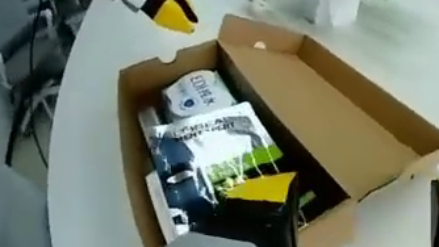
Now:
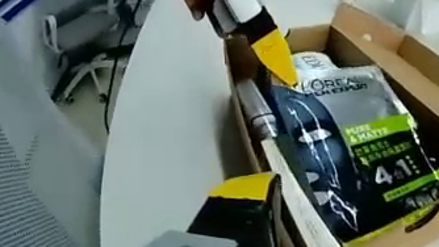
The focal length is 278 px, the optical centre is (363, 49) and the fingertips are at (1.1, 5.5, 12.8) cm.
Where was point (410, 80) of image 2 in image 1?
[305, 88]
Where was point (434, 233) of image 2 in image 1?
out of view
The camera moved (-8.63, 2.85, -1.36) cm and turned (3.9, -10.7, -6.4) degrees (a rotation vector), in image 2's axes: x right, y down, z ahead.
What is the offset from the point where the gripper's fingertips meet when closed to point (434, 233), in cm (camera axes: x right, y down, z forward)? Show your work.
Match in image 1: out of view, so can't triangulate
Depth ≈ 18.3 cm
Right of the camera ≈ 5.7 cm
Down from the camera ≈ 14.8 cm
Offset = (right, down, depth) - fingertips = (5.7, 14.8, 18.3) - (1.1, 5.5, 12.8) = (4.6, 9.3, 5.5) cm
If I closed now, would that point be between the fingertips? no
